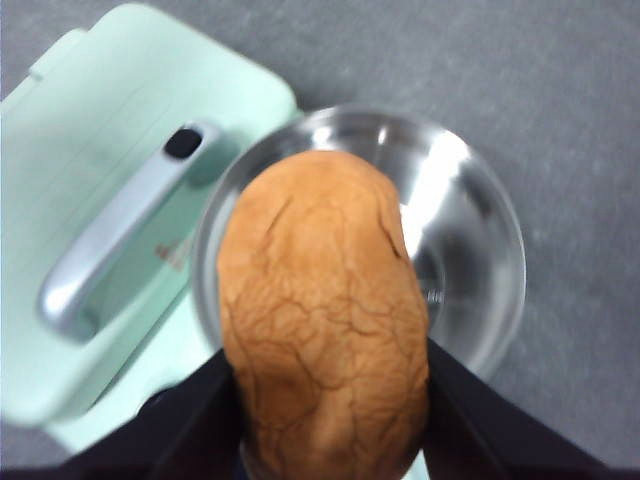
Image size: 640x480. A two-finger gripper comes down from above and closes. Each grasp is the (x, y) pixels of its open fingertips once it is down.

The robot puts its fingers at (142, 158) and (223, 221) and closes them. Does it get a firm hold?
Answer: Yes

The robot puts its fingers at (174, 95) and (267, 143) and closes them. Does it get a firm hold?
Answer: No

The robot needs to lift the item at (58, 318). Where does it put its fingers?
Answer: [[107, 195], [188, 263]]

